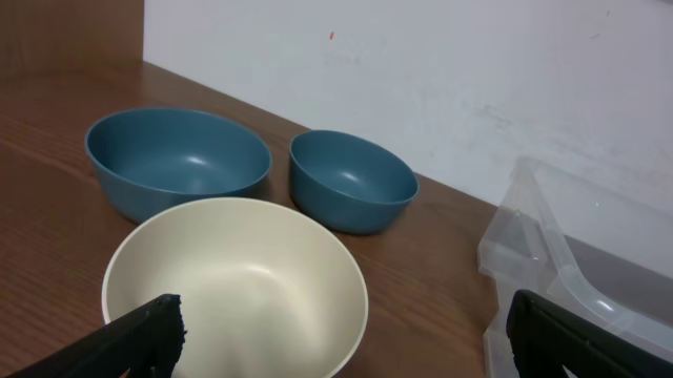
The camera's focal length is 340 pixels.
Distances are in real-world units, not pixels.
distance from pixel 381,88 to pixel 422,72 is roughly 69 mm
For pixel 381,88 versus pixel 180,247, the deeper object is pixel 381,88.
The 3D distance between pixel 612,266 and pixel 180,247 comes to 531 mm.
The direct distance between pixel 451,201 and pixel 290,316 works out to 374 mm.
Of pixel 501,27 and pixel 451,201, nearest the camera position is pixel 501,27.
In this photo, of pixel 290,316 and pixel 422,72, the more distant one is pixel 422,72.
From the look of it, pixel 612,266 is 455 mm from the camera.
